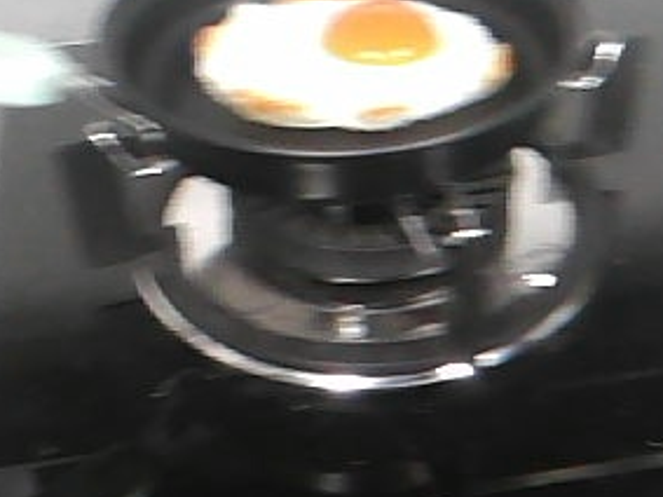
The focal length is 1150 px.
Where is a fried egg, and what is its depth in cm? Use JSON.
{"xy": [322, 57], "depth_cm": 39.8}
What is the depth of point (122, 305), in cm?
41.9
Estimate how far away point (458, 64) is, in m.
0.397
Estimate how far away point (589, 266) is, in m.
0.417
